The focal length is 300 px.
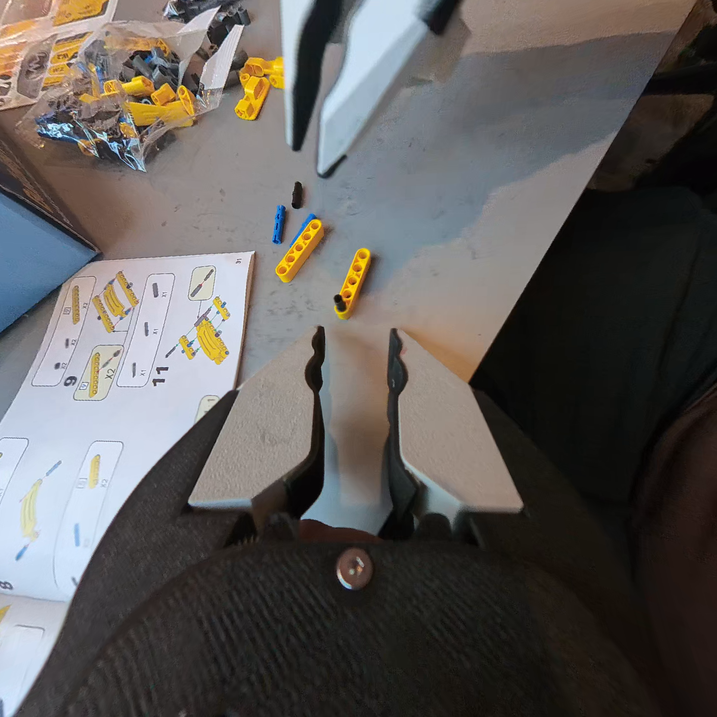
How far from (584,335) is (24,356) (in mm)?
377

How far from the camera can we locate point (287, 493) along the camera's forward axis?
0.221ft

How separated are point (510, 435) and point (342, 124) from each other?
13.2cm

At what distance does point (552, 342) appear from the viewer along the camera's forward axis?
0.24 metres

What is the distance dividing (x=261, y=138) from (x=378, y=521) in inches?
9.65

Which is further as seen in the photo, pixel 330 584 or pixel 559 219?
pixel 559 219

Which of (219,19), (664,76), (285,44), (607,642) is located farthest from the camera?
(664,76)

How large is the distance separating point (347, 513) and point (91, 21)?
1.513ft

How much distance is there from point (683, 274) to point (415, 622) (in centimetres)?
30.5

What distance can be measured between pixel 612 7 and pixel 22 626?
1.529ft

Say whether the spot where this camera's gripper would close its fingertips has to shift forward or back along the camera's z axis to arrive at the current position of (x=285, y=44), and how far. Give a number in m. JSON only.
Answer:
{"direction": "back", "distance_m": 0.034}

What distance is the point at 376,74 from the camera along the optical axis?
0.11 metres

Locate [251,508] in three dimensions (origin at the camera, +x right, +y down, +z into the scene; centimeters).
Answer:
(-2.2, 3.1, 6.3)

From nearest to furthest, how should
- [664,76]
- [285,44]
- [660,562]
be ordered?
[285,44] < [660,562] < [664,76]

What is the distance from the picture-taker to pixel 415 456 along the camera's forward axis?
0.07 m

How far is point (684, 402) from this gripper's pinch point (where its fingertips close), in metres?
0.24

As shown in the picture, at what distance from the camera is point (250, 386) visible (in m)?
0.10

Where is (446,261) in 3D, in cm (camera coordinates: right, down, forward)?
(4.8, -5.2, 16.3)

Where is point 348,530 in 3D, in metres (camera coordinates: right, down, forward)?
(-0.005, 0.075, 0.132)

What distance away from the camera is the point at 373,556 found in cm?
5.1

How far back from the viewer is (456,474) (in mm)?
69

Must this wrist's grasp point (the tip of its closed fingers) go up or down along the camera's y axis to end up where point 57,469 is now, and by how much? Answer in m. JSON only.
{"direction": "down", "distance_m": 0.069}

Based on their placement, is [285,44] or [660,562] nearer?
[285,44]

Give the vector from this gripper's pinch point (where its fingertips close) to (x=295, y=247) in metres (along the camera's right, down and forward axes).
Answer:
(-0.035, -0.048, 0.018)

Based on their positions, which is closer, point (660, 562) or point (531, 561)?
point (531, 561)

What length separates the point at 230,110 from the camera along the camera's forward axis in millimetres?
216

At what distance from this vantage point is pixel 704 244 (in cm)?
22.2
